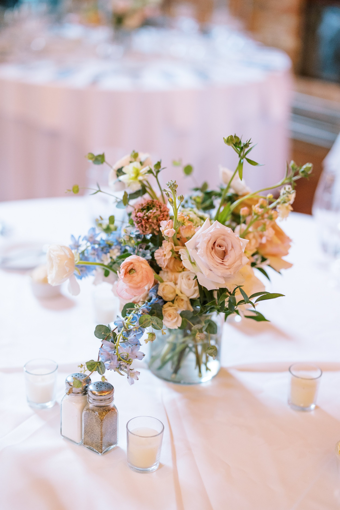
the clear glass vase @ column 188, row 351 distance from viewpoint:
117.1 cm
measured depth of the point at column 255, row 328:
138.9 cm
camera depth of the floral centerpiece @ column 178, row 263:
106.9 cm
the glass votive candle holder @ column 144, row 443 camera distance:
97.7 cm
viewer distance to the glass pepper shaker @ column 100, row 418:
99.9 cm
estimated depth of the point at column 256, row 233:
116.5 cm
